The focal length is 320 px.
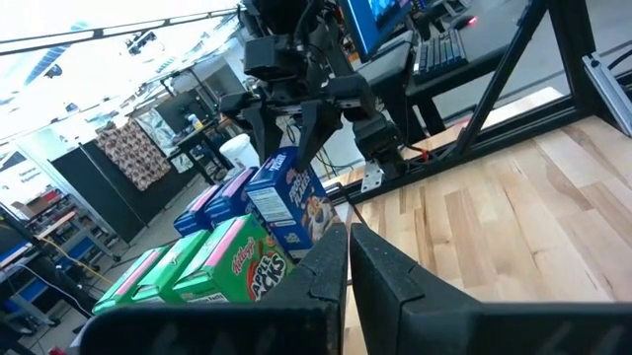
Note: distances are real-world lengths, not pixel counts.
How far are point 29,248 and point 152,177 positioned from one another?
3.068 m

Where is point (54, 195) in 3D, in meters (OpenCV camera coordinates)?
(-3.913, 0.227, 4.685)

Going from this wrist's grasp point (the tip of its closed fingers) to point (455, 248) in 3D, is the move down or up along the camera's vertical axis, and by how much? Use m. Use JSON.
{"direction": "down", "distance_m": 0.081}

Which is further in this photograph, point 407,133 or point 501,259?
point 407,133

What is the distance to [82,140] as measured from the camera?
4.880 m

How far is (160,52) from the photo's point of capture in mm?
4928

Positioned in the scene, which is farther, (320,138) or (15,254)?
(15,254)

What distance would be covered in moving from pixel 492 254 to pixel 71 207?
5.921 meters

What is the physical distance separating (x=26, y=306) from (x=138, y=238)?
5.731 ft

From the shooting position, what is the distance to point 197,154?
15.221 feet

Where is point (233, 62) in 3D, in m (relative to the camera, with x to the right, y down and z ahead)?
(-1.397, -1.932, 5.219)

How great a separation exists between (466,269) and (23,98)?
5794 mm

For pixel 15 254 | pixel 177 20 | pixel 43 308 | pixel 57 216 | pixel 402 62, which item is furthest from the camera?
pixel 57 216

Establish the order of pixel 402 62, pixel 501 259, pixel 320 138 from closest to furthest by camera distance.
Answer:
pixel 320 138
pixel 501 259
pixel 402 62

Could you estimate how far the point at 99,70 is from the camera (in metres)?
4.759

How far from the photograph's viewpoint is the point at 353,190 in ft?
2.512

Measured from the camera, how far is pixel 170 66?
5.013 m

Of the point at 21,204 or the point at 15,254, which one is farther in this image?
the point at 21,204

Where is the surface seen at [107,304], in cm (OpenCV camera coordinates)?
(-17.9, 10.5, 26.8)

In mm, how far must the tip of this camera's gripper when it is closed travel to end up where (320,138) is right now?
270

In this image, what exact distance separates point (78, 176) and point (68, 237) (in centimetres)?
90.9

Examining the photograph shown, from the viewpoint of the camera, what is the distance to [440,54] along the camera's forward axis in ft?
3.377

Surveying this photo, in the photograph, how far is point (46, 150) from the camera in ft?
14.982

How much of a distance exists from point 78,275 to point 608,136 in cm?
392.6

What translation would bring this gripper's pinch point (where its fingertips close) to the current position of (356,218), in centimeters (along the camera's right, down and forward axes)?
(7.0, 6.1, 56.5)

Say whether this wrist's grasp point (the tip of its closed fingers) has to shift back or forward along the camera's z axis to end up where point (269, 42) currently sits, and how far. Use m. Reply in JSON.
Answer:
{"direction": "forward", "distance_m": 0.210}

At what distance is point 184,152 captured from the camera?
4.293 m
